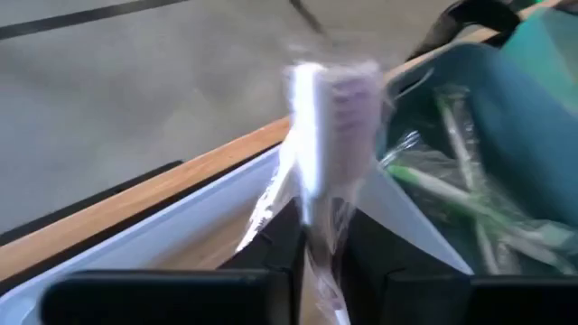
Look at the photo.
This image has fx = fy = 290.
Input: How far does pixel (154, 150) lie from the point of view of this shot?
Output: The depth is 113.3cm.
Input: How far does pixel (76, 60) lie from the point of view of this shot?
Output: The depth is 122.8cm.
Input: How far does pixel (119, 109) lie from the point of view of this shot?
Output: The depth is 117.5cm.
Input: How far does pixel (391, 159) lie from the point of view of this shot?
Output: The depth is 16.5cm.
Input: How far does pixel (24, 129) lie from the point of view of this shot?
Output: The depth is 105.9cm.
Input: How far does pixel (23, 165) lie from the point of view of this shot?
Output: The depth is 100.8cm.
